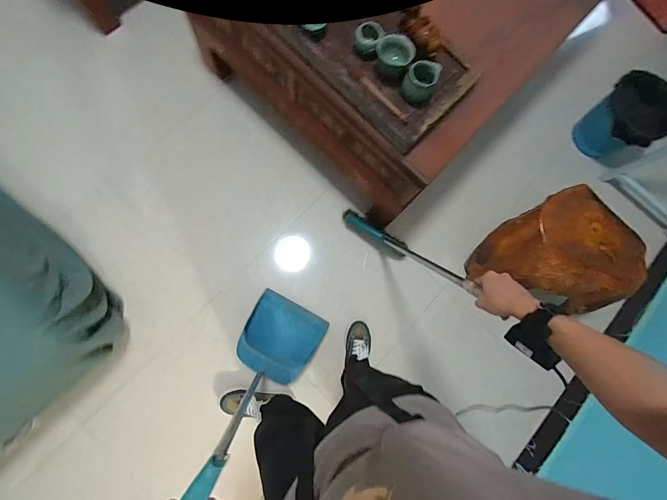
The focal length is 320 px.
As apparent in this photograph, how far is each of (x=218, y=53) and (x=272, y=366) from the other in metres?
1.093

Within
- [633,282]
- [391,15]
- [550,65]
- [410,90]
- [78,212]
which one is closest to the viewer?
[410,90]

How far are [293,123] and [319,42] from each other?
0.364 metres

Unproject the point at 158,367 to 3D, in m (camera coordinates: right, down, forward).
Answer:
(-0.595, 0.399, 1.101)

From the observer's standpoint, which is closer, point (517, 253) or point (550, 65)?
point (517, 253)

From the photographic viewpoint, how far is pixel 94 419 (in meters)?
1.072

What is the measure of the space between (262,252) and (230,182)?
0.288 m

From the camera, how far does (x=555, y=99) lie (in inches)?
54.24

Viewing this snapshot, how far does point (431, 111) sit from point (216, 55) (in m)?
0.832

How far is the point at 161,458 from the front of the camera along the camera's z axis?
1.074 metres

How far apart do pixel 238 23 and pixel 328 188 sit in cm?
58.3

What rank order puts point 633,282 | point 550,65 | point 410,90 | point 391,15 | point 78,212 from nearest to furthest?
point 410,90 < point 391,15 < point 633,282 < point 78,212 < point 550,65

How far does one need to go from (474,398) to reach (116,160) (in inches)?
60.22

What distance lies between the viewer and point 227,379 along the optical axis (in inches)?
42.40

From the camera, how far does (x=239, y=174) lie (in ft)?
3.991

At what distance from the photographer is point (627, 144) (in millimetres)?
1310

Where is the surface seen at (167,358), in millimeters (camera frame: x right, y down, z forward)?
(-567, 370, 1111)

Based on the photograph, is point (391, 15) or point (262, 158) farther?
point (262, 158)

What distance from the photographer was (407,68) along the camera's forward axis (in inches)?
28.71

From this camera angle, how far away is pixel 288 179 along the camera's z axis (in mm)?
1243

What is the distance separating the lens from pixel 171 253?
1181 millimetres

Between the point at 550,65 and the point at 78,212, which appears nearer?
the point at 78,212

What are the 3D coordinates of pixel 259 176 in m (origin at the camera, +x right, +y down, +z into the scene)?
(-0.278, -0.278, 1.225)
